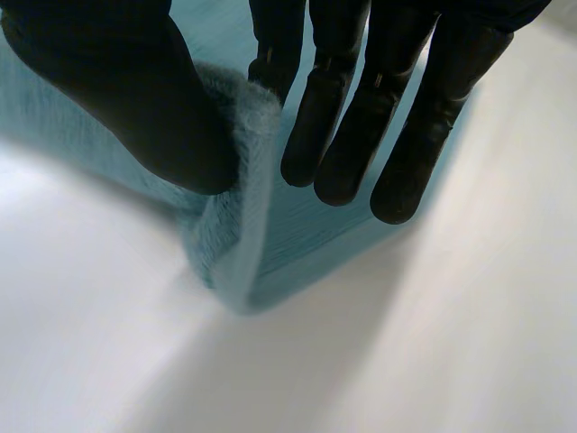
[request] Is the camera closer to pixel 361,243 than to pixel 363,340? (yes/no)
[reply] No.
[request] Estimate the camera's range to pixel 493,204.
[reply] ~0.257 m.
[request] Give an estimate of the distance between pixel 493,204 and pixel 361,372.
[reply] ~0.170 m.
